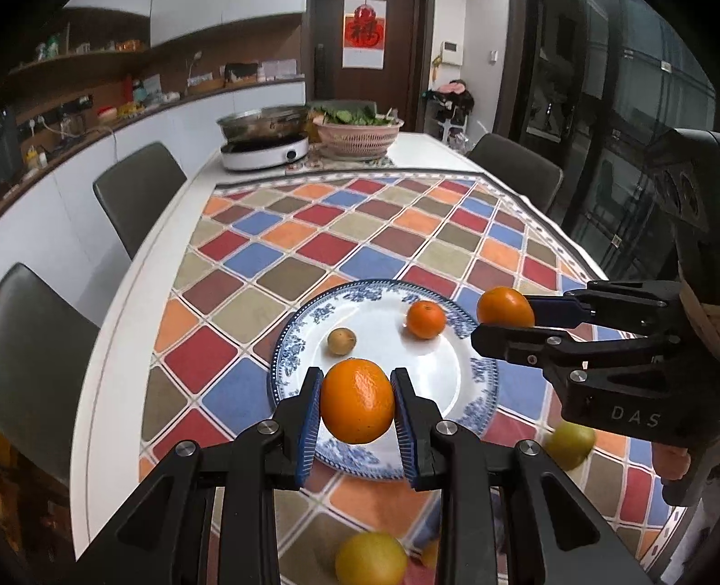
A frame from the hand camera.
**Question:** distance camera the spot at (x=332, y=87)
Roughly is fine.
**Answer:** 71 inches.

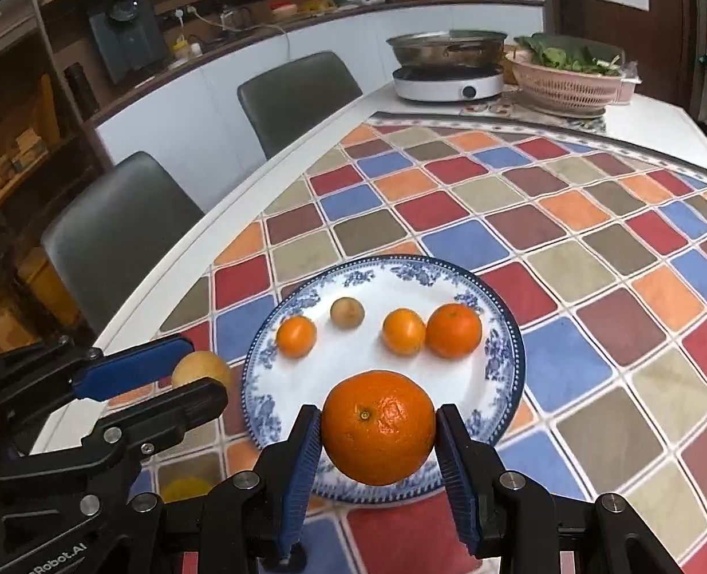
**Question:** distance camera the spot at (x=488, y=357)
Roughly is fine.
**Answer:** 9 inches.

